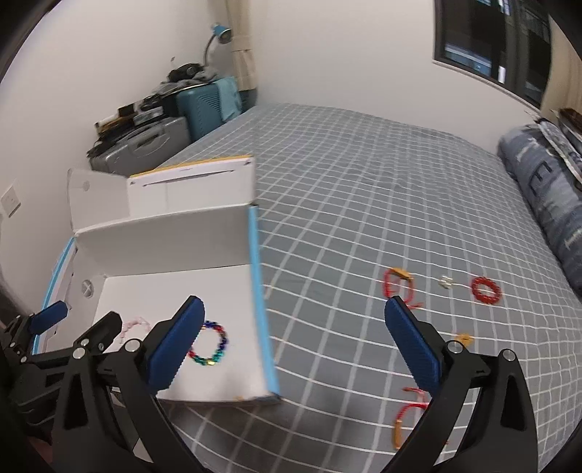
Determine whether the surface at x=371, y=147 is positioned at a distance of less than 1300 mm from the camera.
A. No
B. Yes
B. Yes
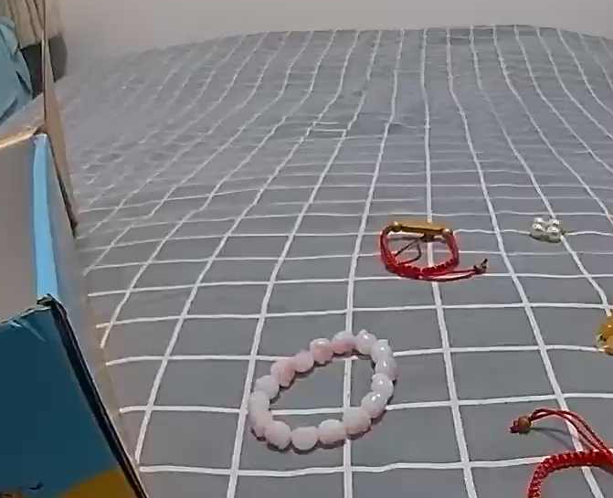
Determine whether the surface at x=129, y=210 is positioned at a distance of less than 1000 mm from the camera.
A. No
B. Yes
B. Yes
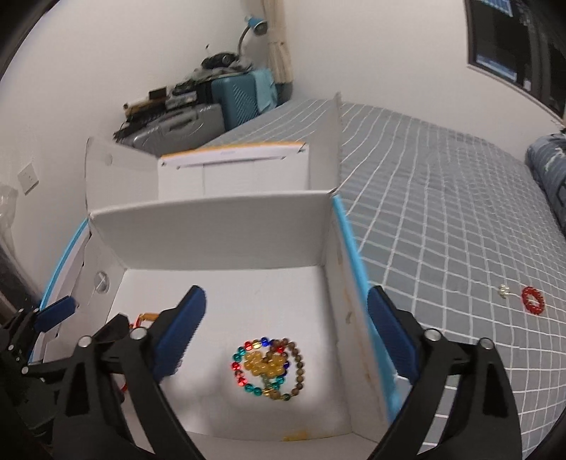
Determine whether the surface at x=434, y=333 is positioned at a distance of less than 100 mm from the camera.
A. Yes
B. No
A. Yes
